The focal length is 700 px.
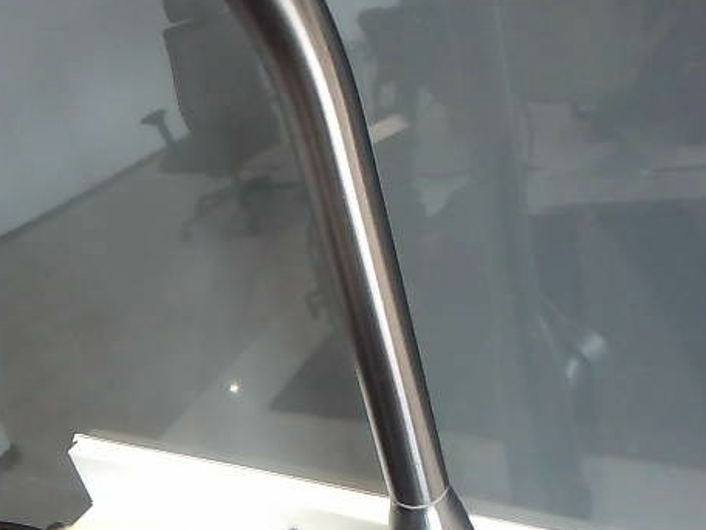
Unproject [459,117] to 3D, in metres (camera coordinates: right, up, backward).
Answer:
(0.040, 0.056, -0.272)

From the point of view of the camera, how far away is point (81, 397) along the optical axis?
0.490 metres

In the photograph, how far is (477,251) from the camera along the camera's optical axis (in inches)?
11.71

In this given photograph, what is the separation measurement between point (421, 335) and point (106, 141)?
0.189m

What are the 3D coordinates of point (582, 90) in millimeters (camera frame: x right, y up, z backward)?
(78, 59, -248)

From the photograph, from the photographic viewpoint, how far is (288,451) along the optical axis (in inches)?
16.49

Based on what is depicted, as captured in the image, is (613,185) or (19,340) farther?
(19,340)

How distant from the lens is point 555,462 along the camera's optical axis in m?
0.333

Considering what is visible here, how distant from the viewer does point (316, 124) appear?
8.42 inches

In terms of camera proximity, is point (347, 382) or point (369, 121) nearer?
point (369, 121)

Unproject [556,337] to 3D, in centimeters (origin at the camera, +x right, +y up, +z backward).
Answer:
(8.5, -3.0, -30.0)

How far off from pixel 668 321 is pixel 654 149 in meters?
0.069

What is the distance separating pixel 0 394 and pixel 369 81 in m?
0.418

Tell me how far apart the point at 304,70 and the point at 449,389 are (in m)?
0.188

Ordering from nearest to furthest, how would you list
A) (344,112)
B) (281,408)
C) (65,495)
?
(344,112)
(281,408)
(65,495)

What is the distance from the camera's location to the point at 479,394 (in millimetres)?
334

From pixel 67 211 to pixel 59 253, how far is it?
1.39 inches

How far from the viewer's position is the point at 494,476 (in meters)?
0.355

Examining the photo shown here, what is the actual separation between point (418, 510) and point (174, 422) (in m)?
0.236

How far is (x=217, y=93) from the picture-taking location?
31.5 centimetres

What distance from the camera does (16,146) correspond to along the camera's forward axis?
1.292 ft

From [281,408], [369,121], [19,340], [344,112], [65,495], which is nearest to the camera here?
[344,112]

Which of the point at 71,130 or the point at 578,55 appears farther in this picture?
the point at 71,130
